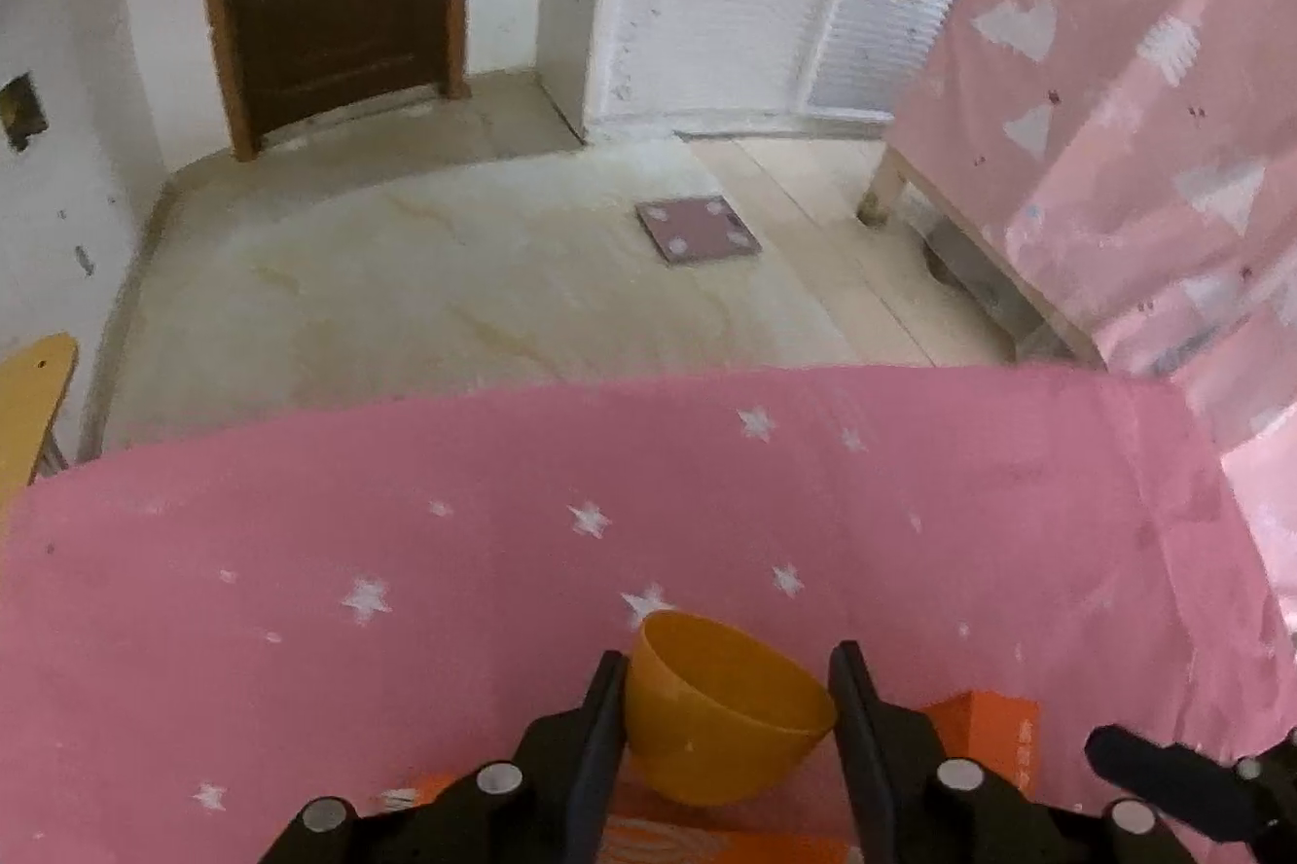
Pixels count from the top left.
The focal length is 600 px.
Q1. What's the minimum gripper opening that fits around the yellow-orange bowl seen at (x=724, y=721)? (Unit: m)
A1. About 0.035 metres across.

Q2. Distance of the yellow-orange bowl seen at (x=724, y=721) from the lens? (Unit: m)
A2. It's roughly 0.093 metres from the lens.

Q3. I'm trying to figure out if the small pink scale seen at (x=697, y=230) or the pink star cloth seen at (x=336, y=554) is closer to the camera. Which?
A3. It's the pink star cloth.

